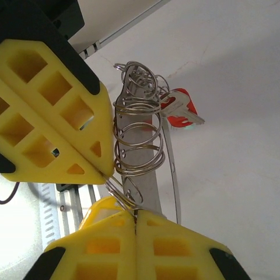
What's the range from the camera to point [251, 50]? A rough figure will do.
around 0.37 m
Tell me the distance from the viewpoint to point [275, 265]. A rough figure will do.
around 0.25 m
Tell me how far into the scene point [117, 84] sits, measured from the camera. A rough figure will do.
around 0.47 m
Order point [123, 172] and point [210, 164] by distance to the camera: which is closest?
point [123, 172]
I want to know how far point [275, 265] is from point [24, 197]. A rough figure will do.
around 0.42 m
